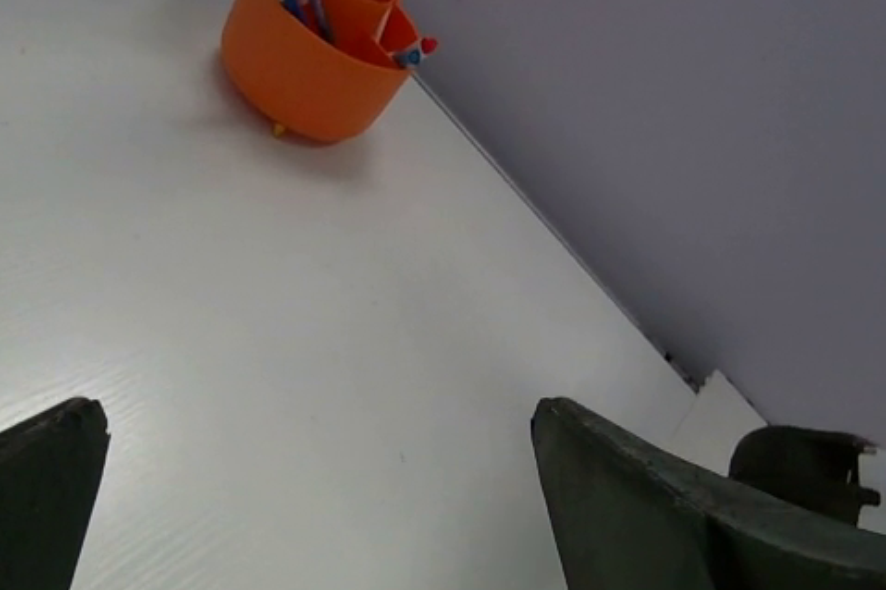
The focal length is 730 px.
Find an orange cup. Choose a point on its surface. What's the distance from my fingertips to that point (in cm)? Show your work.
Where the fingertips would meet: pixel (317, 411), depth ≈ 14.9 cm
Orange cup: pixel (322, 89), depth ≈ 53.9 cm
Forward = object depth - fingertip depth = 53.9 - 14.9 = 39.0 cm
Right of the fingertips ≈ -1.1 cm
Down from the fingertips ≈ -19.7 cm
Distance = √(forward² + right² + down²) = √(39.0² + (-1.1)² + (-19.7)²) = 43.7 cm
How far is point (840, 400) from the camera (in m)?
0.683
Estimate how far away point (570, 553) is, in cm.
13.0
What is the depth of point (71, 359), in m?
0.373
